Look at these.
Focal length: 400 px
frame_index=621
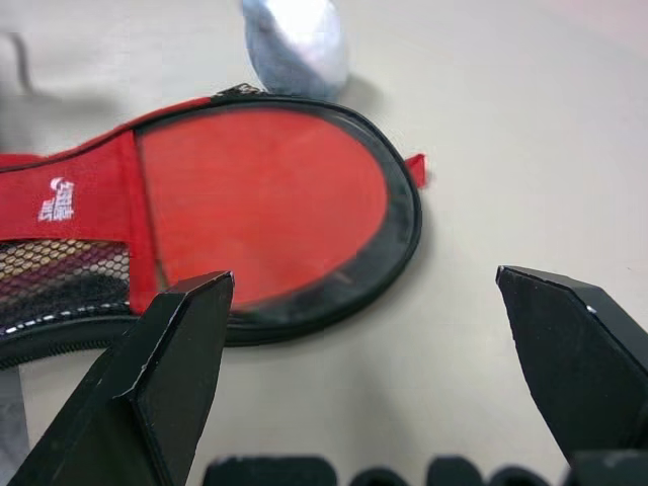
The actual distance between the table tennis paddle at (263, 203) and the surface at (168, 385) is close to 162 mm.
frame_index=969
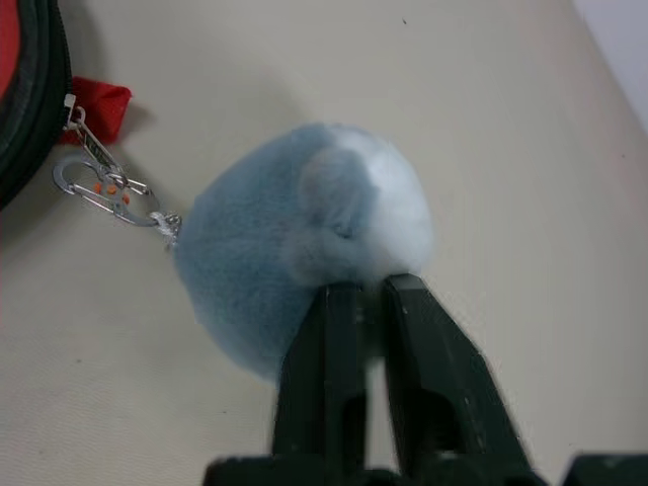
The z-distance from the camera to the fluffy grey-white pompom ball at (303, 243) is 88 mm.
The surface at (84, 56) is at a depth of 144 mm.
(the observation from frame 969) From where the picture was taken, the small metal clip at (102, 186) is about 138 mm away.
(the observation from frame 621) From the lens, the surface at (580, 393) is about 71 mm away.
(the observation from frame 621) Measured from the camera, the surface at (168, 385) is 65 mm away.
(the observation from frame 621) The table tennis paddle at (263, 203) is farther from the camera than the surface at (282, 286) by 36 mm.
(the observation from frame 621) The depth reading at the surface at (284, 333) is 171 mm.
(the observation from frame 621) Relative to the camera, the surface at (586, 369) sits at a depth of 69 mm.
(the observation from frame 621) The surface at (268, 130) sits 255 mm from the camera.
